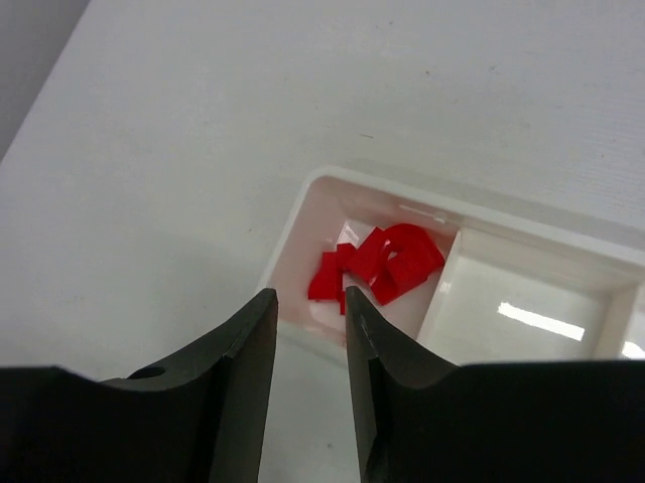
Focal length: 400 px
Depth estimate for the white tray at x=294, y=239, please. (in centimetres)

23.3

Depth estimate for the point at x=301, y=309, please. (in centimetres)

26.5

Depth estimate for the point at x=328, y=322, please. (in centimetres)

26.9

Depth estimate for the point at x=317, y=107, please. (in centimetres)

31.8

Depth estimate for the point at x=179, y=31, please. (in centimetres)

39.4

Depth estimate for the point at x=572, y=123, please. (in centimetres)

25.2

